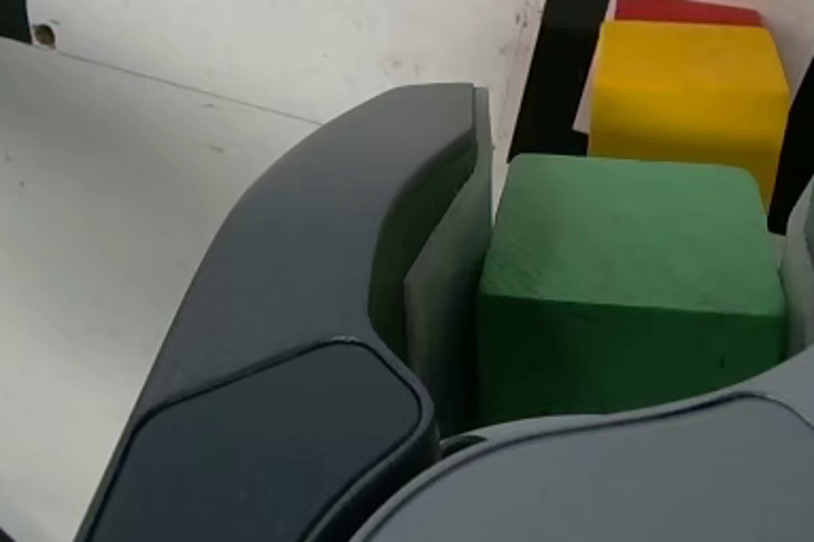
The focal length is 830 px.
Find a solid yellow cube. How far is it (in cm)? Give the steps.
Position in the image: (685, 92)
Opposite edges: (594, 85), (786, 121)
Size in pixels = √((786 − 594)² + (121 − 85)²) = 195 px
Physical size ≈ 4.1 cm
Distance = focal length × physical size / size in pixels = 830 × 4.1 / 195 = 17.5 cm
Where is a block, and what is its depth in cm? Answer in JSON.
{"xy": [632, 5], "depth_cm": 23.8}
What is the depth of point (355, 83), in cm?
27.2
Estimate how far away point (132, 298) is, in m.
0.34
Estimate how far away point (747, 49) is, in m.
0.19
